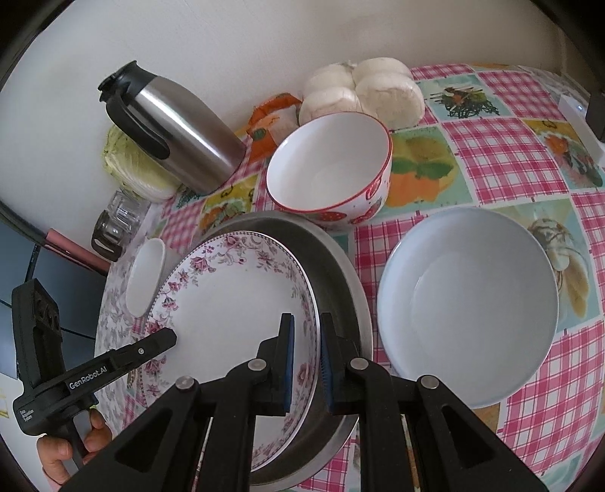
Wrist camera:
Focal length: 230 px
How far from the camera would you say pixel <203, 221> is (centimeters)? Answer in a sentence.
The z-distance from the camera to pixel <203, 221> is 33.3 cm.
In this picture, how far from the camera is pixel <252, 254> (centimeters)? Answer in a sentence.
Seen from the camera, pixel <252, 254> lies at a depth of 17.2 cm.
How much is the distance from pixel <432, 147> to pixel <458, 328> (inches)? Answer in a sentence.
The 3D distance between pixel <432, 147> and pixel <458, 328> comes to 7.1 in.
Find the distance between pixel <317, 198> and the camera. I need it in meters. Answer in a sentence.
The z-distance from the camera to pixel <317, 198> is 0.214 m.
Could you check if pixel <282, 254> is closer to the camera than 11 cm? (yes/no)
No.
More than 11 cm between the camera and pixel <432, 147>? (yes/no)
Yes.
